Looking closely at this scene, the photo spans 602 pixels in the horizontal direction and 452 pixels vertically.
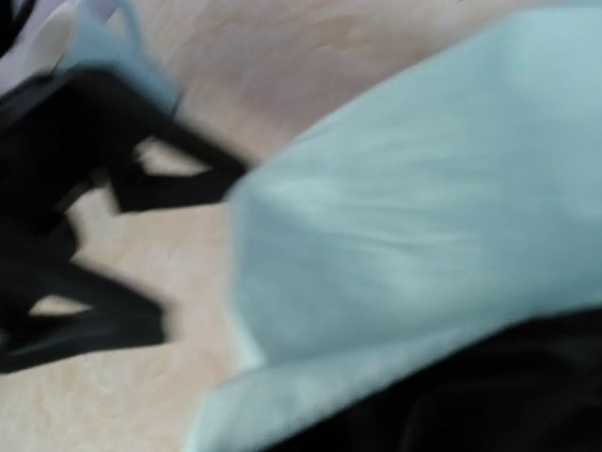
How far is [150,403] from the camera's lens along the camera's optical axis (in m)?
0.307

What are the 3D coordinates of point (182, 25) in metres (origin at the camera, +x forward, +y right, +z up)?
(0.421, -0.106, 0.186)

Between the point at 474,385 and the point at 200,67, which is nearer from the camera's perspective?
the point at 474,385

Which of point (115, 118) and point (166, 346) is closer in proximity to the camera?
point (115, 118)

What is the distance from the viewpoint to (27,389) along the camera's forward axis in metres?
0.402

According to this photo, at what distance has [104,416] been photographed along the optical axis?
329 mm

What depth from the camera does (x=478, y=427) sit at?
0.581 ft

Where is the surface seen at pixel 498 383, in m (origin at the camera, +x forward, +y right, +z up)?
(0.181, 0.082, -0.064)

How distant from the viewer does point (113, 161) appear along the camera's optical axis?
156mm

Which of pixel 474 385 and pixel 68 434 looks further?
pixel 68 434

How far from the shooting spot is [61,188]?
0.464 ft

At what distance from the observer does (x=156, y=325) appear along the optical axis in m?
0.128

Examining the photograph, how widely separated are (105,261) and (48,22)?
0.195 meters

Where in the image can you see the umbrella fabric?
(414, 207)

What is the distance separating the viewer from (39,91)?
0.166 metres

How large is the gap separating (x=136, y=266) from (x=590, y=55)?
0.325 metres

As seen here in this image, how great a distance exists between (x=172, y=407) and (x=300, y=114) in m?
0.206

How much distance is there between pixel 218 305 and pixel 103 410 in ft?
0.441
